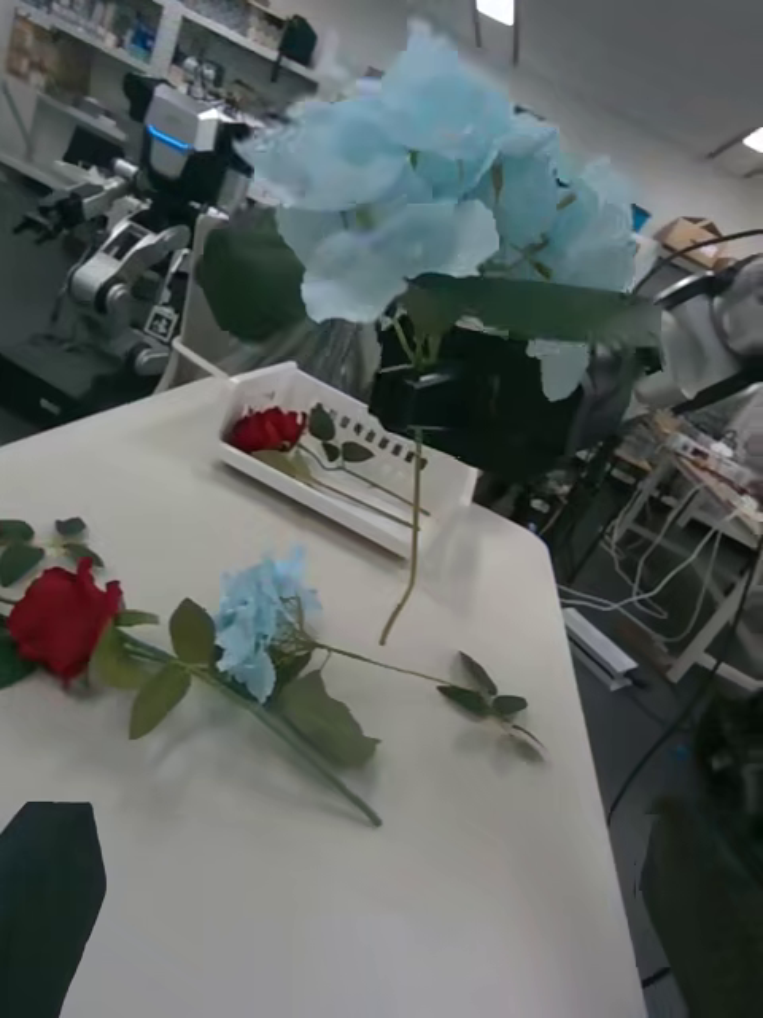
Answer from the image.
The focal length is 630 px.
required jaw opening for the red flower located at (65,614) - 5.7 cm.
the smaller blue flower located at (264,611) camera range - 50.7 cm.
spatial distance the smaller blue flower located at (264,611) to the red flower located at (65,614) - 14.7 cm.
